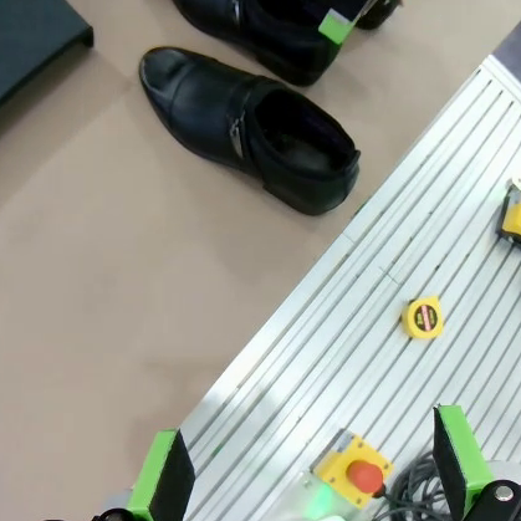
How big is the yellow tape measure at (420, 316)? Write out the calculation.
Real span ≈ 5.7 cm
Edges: (418, 299), (424, 338)
Apparent span = √((424 - 418)² + (338 - 299)²) = 39 px
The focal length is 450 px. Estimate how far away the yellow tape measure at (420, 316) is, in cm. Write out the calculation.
Depth = focal length · real span / apparent span = 450 · 5.7 / 39 = 65.8 cm
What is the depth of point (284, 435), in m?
0.589
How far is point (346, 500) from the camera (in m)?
0.581
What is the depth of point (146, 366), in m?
0.422
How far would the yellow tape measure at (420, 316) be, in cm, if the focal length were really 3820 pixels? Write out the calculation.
Depth = focal length · real span / apparent span = 3820 · 5.7 / 39 = 558.3 cm
